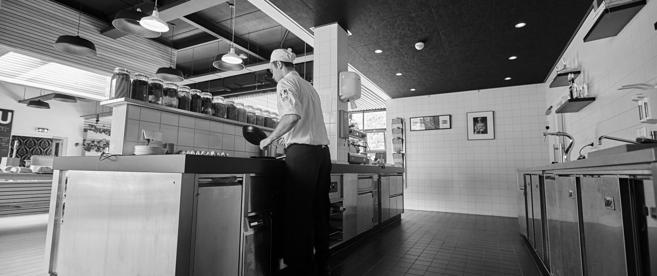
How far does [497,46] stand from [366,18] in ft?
7.27

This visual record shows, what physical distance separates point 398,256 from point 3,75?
7.61 metres

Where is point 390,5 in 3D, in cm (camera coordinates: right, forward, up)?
(73, 356, 154)

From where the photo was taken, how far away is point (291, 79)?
2.11 metres

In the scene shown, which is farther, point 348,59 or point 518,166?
point 518,166

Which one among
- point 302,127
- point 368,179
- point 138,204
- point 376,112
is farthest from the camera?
point 376,112

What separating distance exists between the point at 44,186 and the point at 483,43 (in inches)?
293

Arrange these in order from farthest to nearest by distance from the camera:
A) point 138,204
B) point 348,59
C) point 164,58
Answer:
point 164,58 > point 348,59 > point 138,204

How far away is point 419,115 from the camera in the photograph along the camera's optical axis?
298 inches

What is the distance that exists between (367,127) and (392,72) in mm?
4578

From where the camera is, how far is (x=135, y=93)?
224 centimetres

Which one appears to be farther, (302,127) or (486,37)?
(486,37)

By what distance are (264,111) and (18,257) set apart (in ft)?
8.68

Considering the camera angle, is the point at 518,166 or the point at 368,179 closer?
the point at 368,179

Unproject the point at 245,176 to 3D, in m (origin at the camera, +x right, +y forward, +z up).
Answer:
(-0.49, 1.81, -0.23)

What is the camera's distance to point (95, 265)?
166cm

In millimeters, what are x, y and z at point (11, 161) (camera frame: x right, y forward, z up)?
(-5142, 4961, -387)

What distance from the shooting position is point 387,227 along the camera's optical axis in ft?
15.2

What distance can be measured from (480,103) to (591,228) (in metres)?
6.02

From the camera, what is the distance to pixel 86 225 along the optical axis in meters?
1.76

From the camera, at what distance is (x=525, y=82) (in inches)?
252

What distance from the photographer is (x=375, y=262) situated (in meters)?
2.86

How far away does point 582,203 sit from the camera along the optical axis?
5.29 ft
